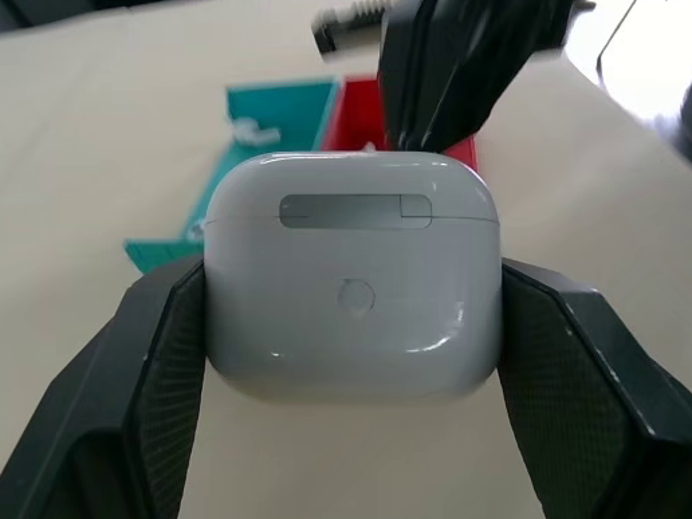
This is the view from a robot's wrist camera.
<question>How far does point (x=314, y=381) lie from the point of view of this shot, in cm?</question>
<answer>8.8 cm</answer>
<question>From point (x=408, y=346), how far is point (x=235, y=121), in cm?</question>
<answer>34.1 cm</answer>
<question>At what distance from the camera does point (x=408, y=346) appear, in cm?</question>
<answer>8.7 cm</answer>
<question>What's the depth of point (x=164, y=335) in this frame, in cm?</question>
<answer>7.0 cm</answer>
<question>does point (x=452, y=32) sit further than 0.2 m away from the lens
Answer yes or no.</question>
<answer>No</answer>
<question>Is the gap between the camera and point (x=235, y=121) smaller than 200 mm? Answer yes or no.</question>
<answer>No</answer>
